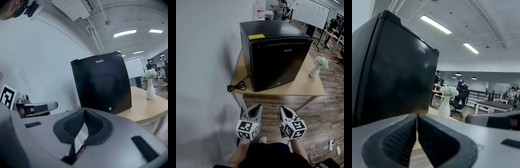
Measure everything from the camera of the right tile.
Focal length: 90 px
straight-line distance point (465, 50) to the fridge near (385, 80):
578 cm
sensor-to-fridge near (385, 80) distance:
27 cm
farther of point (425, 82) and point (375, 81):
point (425, 82)
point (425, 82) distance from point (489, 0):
322 cm
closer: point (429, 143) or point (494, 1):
point (429, 143)
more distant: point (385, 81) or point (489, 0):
point (489, 0)
